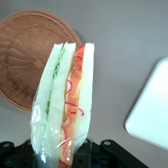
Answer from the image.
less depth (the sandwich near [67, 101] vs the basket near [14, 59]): the sandwich
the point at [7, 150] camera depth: 10.0 centimeters
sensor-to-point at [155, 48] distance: 40.0 centimeters
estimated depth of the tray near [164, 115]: 44.3 centimeters
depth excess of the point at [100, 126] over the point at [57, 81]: 34.3 centimeters
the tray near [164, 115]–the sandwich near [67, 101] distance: 43.4 centimeters
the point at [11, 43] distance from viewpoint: 40.4 centimeters
